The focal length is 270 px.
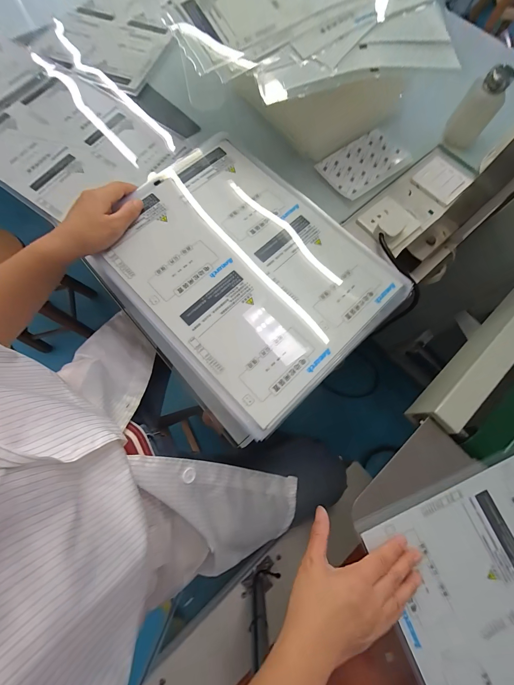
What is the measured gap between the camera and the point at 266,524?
44.2cm

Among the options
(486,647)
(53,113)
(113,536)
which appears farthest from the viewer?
(53,113)

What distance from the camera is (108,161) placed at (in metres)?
0.54

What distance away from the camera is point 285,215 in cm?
39.4

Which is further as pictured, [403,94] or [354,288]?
[403,94]

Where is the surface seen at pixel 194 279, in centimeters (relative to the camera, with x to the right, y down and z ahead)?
(-8.5, -8.6, 36.3)

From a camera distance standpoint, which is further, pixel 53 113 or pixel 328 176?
pixel 53 113

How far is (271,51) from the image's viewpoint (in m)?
0.36

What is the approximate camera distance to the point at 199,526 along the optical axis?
0.37m

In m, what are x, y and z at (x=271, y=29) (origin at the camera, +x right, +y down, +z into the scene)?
(0.020, -0.421, 0.358)

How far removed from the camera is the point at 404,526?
1.086 feet

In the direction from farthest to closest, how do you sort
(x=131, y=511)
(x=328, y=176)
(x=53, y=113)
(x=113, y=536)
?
(x=53, y=113), (x=328, y=176), (x=131, y=511), (x=113, y=536)

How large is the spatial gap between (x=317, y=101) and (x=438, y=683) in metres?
0.73

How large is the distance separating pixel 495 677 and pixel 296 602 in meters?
0.25

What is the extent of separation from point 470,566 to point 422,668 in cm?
12.3

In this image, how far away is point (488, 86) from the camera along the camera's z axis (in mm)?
460

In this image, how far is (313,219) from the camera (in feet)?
1.28

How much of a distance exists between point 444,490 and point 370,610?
0.17m

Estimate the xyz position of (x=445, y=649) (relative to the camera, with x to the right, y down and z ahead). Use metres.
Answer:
(0.217, 0.353, 0.307)

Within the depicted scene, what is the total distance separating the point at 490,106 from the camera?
1.583 ft

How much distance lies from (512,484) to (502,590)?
123mm

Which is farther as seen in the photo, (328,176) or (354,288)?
(328,176)

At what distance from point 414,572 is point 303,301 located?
351 mm
